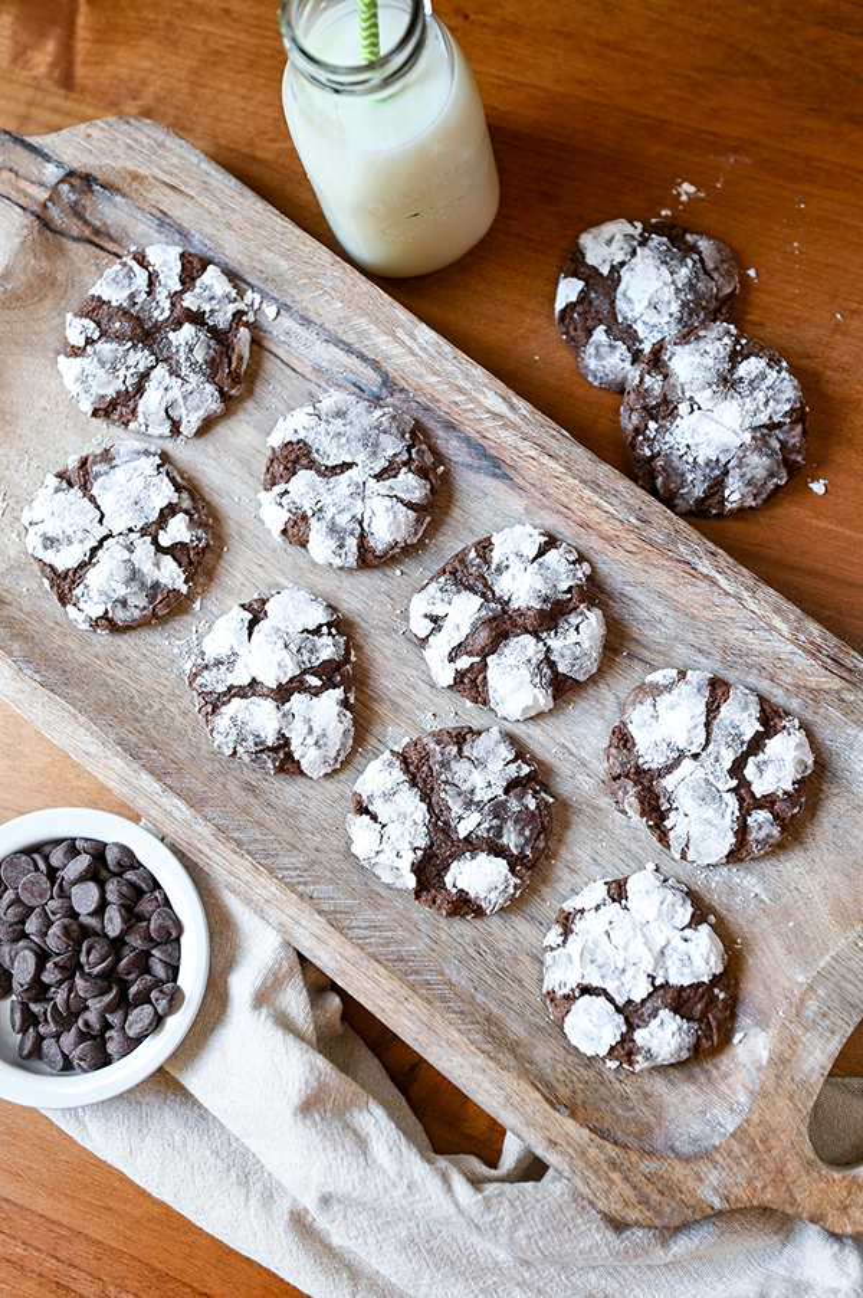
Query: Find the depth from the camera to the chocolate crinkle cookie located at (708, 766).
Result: Around 0.486 metres
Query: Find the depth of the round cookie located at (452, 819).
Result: Around 0.494 metres
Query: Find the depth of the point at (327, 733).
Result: Around 0.500 metres
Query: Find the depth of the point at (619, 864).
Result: Around 0.503 metres
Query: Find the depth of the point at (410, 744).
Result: Around 0.505 metres
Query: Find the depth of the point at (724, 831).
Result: Around 0.484 metres
